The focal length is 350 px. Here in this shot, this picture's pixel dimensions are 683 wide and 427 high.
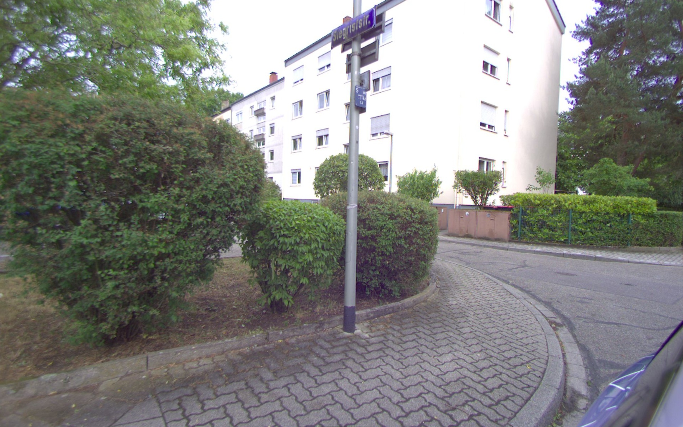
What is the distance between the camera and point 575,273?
7.55 m

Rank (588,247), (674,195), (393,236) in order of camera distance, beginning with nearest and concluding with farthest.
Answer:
(393,236), (588,247), (674,195)

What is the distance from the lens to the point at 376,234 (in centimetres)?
447

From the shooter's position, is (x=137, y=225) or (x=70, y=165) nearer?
(x=70, y=165)

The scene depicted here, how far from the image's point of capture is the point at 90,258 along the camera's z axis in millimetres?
2369

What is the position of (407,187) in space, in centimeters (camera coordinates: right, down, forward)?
(332, -99, 1667)

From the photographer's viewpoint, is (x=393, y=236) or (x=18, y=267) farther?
(x=393, y=236)

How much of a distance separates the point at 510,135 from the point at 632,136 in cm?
537

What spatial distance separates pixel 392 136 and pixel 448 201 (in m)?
4.39

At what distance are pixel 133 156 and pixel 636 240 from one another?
46.6ft

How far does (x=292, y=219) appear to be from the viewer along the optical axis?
3.72 meters

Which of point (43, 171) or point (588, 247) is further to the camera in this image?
point (588, 247)

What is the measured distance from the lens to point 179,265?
5.85 meters

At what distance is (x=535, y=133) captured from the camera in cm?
2177

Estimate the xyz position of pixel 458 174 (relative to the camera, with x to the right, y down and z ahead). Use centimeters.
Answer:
(498, -138, 1449)

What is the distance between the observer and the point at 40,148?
2.06 meters

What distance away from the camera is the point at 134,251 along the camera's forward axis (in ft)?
7.86

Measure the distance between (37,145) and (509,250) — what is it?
11631mm

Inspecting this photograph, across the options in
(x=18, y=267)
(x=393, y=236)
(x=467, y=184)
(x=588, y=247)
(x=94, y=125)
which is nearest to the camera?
(x=94, y=125)

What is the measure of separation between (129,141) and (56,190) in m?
0.50

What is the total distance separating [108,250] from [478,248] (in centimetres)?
1089

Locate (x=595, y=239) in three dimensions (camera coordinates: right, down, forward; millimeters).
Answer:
(8530, 944, 11662)

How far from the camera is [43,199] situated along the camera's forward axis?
2.18 m
